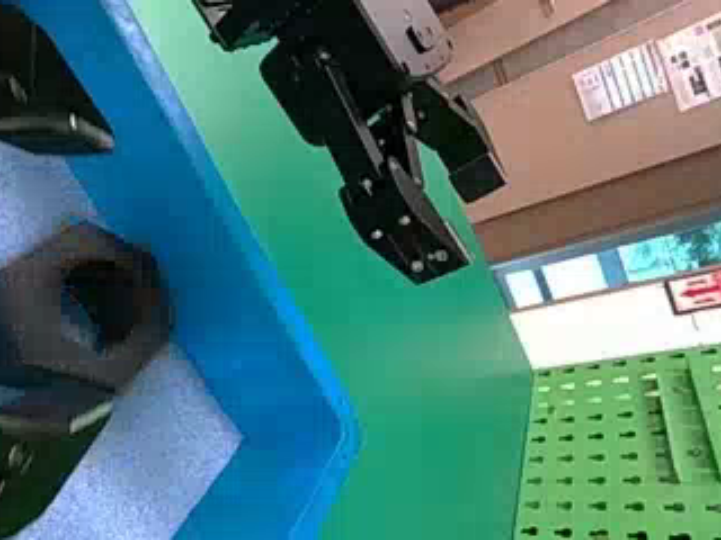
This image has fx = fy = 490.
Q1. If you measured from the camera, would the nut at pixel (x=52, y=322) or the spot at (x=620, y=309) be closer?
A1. The nut at pixel (x=52, y=322).

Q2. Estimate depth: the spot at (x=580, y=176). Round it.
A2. About 2.3 m.

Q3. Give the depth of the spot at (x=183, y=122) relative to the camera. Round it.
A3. About 0.3 m.

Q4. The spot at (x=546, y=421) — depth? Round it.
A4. About 1.0 m.

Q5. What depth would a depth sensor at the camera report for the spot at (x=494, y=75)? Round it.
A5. About 2.4 m.

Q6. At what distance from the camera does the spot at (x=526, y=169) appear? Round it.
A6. About 2.4 m.

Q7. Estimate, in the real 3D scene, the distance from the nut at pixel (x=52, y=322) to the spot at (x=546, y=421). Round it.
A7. About 1.0 m.

